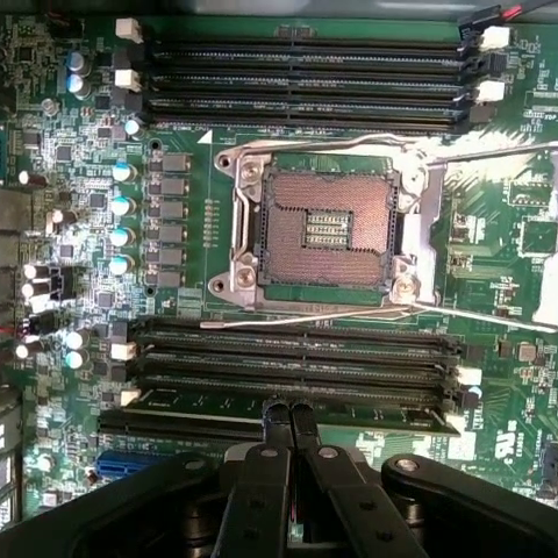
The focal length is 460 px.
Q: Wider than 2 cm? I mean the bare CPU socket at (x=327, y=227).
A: Yes
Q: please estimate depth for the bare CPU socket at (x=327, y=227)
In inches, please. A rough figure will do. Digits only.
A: 8
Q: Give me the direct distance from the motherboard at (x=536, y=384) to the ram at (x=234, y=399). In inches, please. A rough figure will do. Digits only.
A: 5
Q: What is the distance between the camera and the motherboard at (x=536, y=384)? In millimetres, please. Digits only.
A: 202
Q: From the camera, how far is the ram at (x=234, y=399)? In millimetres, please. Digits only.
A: 204
